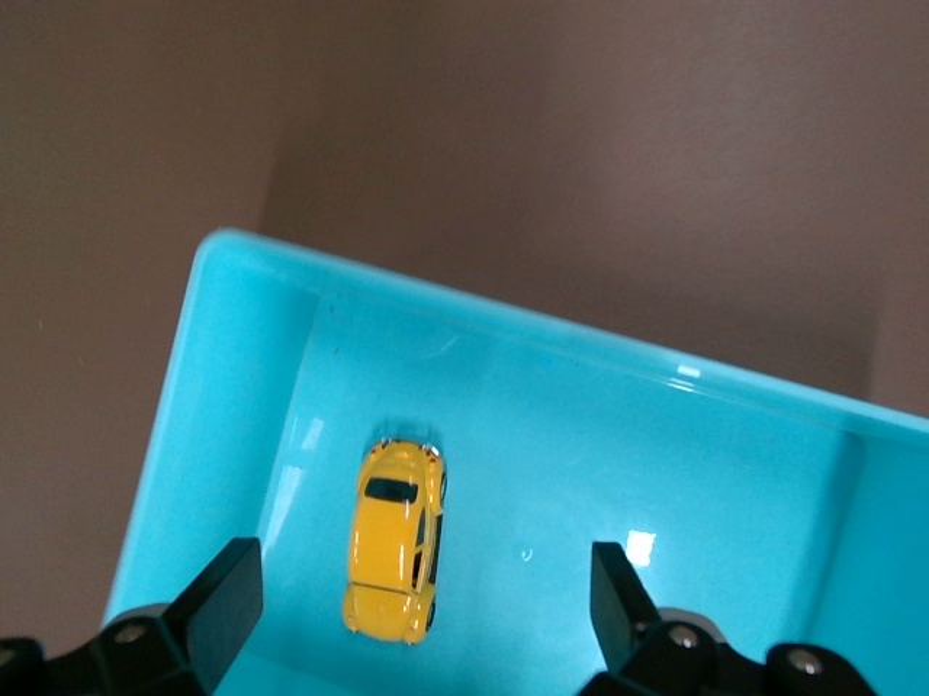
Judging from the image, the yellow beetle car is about 10.7 centimetres long.
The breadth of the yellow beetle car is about 4.8 centimetres.
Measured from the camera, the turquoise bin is 28.6 centimetres away.
